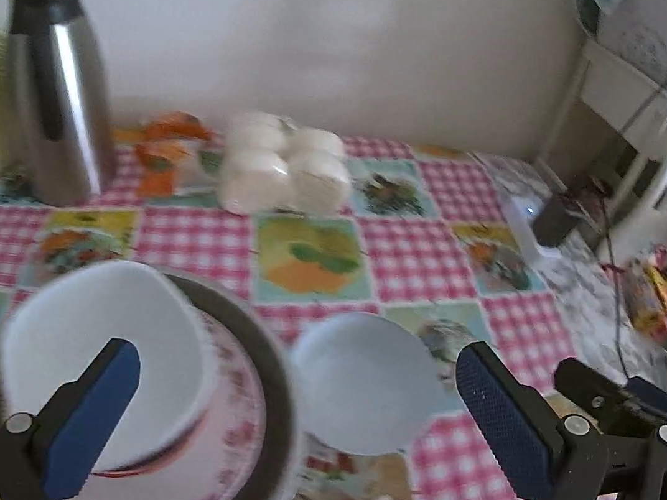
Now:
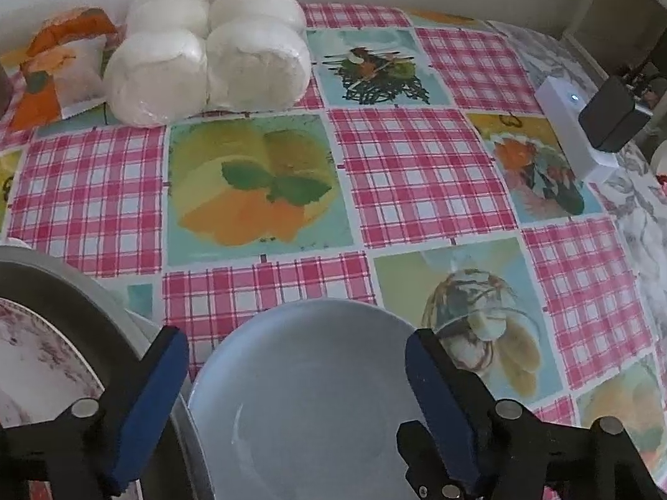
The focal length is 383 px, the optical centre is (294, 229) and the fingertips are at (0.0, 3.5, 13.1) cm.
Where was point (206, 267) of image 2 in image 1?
[281, 304]
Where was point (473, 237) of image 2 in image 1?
[447, 301]
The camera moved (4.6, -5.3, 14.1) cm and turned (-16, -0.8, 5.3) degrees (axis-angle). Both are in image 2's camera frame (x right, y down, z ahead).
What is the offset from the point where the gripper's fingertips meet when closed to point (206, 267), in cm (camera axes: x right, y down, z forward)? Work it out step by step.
In image 1: (281, 304)
Lens distortion: small
With the camera's turn undone = (281, 304) rotated by (16, 0.8, -5.3) degrees = (288, 197)
Shift in x = 288 - 206 = 82 px
Pixels from centre = 288 - 294 = -6 px
Depth = (focal length * move right - pixels from centre * move ahead) / shift = (383 * 4.6 - (-6) * 14.1) / 82 = (1761.8 - (-84.6)) / 82 = 1846.4 / 82 = 22.5 cm
Right of the camera ≈ -5.3 cm
Down from the camera ≈ 2.2 cm
Offset = (right, down, depth) - fingertips = (-5.3, 2.2, 22.5) - (0.0, 3.5, 13.1) = (-5.3, -1.3, 9.4) cm
Would closing now pinch that exact spot? no
